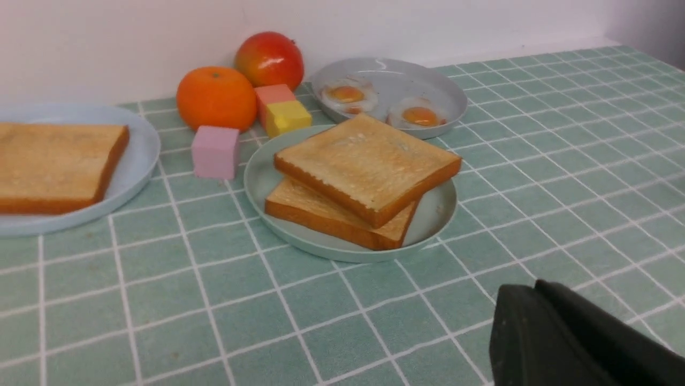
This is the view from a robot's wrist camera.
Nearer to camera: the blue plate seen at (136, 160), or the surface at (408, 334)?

It looks like the surface at (408, 334) is nearer.

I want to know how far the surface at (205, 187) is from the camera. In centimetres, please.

Depth: 44.4cm.

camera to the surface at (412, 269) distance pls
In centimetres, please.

38.9cm, roughly.

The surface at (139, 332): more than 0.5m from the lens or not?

no

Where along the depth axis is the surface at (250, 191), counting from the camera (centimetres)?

About 41.7cm from the camera.

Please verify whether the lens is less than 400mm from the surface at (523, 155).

no

